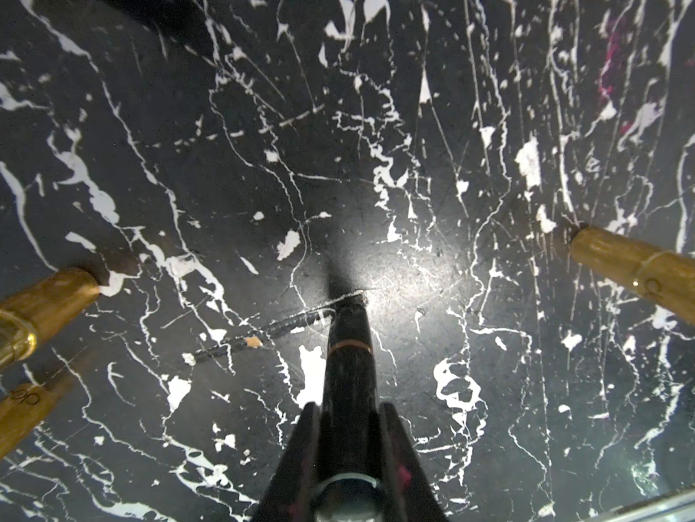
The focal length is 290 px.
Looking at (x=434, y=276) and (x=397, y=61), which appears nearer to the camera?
(x=397, y=61)

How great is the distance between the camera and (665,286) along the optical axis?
0.336 ft

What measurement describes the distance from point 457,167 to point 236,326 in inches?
4.89

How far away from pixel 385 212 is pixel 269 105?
6.1cm

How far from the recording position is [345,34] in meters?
0.104

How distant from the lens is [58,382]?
151mm

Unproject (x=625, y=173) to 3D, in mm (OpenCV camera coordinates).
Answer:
(128, -38, 130)

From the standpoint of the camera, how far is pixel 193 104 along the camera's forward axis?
109 millimetres

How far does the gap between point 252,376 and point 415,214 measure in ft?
0.377

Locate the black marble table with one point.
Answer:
[397, 204]

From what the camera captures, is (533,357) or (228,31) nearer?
(228,31)

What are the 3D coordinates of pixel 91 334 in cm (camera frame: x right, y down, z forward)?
(-12.1, 3.2, 14.2)

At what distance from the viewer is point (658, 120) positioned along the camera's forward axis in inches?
4.80

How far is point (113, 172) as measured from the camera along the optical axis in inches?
4.56

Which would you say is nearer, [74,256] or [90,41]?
[90,41]

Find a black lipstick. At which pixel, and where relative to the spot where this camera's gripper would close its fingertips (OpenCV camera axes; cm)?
(349, 361), offset (-0.2, -1.2, 1.7)

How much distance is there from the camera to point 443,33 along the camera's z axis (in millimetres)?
105

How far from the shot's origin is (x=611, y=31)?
10.8 centimetres

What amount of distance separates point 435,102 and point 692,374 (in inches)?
9.28
